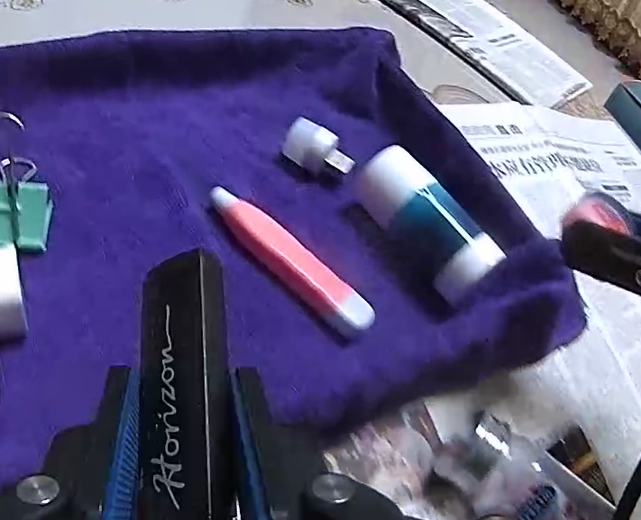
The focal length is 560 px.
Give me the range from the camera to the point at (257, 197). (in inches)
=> about 10.4 inches
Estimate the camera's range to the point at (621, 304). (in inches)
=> about 13.0 inches
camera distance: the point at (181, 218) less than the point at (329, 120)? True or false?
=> true
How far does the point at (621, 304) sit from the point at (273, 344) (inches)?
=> about 9.8 inches
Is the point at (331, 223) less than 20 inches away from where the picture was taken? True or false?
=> true
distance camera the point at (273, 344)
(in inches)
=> about 8.6 inches
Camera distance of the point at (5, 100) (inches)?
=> about 9.3 inches
